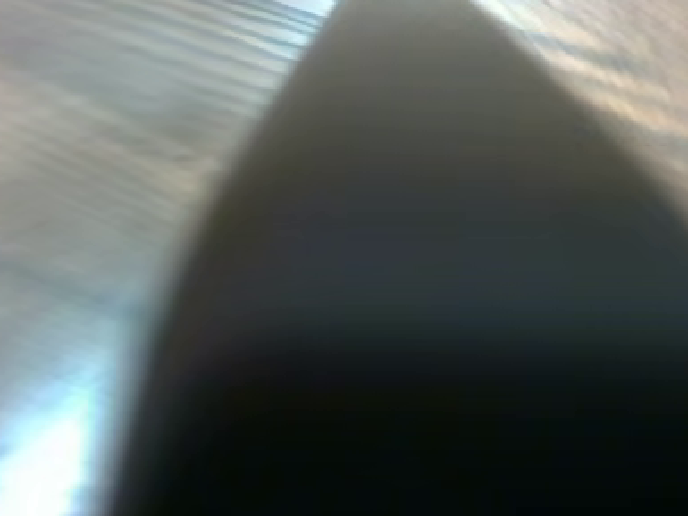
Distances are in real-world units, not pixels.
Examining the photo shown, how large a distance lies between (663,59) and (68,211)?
28.5cm

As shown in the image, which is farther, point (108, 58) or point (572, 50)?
point (572, 50)

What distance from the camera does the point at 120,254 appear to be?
259mm

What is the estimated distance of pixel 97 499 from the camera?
0.292 metres

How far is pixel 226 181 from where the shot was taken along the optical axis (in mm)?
258

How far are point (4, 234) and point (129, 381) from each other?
8.6 cm

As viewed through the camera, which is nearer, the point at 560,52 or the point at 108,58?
the point at 108,58

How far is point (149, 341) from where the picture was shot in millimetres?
274

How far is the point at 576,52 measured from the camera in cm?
26.6

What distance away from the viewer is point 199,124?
0.817 feet

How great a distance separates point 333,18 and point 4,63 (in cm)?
13.5

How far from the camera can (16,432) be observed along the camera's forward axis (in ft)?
0.905

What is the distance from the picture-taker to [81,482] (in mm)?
288

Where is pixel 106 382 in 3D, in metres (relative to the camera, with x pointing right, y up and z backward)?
(-0.112, -0.059, -0.276)

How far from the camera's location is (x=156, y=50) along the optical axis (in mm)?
238

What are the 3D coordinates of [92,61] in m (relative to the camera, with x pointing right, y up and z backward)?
(-0.103, 0.081, -0.236)

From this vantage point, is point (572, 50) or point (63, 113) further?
point (572, 50)

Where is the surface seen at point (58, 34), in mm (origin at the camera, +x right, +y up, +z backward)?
(-115, 90, -231)

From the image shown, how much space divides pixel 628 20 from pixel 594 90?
0.035 m

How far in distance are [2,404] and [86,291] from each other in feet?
0.225

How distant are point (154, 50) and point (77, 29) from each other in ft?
0.101
